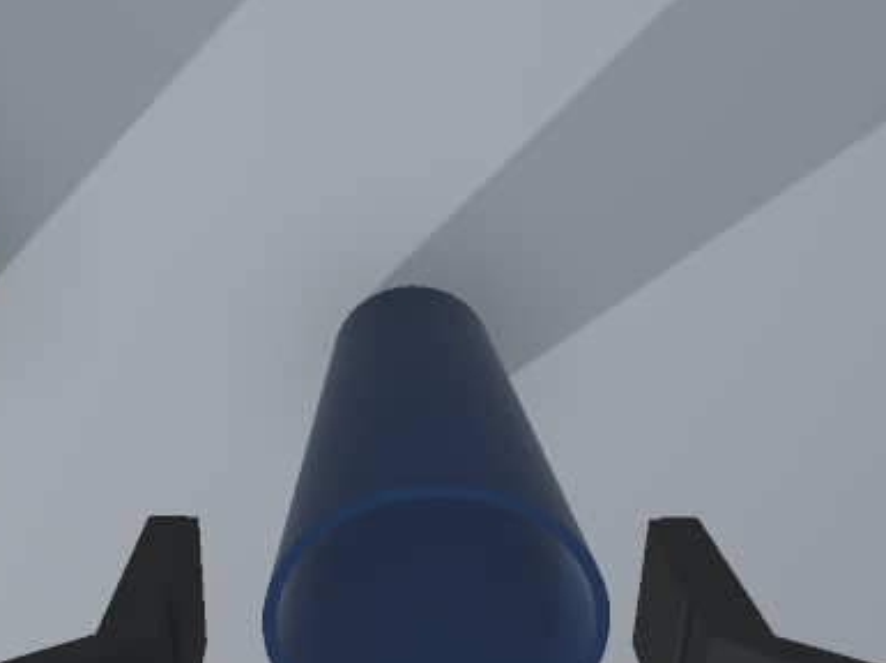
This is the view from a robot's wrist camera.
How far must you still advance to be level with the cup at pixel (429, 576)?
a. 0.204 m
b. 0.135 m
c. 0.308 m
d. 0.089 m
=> d
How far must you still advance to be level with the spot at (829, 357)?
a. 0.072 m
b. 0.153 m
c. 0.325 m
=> b
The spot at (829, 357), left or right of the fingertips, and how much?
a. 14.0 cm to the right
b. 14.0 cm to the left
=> a
